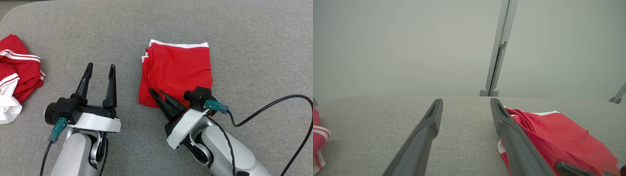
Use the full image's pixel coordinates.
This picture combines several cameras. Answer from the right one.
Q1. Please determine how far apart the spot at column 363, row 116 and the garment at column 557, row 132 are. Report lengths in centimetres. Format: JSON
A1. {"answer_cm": 37.4}

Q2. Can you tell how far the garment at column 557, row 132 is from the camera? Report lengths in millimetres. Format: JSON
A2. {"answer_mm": 201}

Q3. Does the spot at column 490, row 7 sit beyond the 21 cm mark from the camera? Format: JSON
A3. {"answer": true}

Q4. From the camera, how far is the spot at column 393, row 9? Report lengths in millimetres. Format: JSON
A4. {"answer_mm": 478}

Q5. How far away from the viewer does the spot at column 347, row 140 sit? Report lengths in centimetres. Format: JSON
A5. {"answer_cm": 19.1}

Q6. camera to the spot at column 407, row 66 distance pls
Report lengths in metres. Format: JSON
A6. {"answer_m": 0.601}

